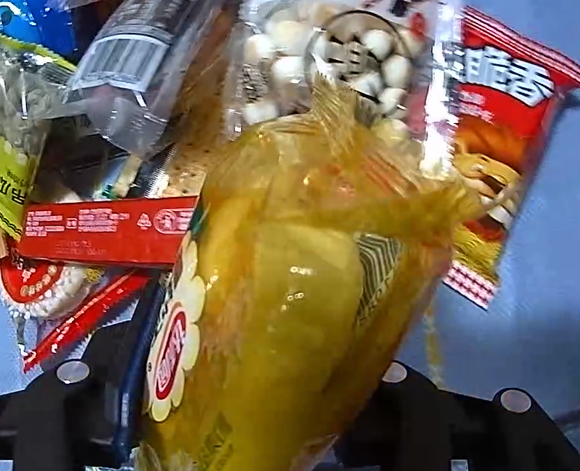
Query: Does the point at 29,150 or the point at 107,338 sit farther from the camera?
Result: The point at 29,150
Query: How far does the point at 107,312 lie from the point of view of this shot, in cm?
Result: ~18.7 cm
Query: farther from camera: the point at 526,172 than the yellow snack packet located at 274,335?
Result: Yes
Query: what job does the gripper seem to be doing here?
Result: picking up snack packets from a pile
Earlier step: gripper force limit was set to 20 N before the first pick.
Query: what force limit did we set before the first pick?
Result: The gripper force limit was set to 20 N.
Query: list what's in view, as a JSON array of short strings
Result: ["yellow see-through packet", "clear bag of round white pieces", "red snack packet with white lettering", "flat red wrapper", "clear plastic packaging with a barcode", "yellow-green packet", "black gripper fingers", "blue surface"]
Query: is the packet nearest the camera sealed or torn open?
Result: It looks sealed, with its top end gathered and crimped.
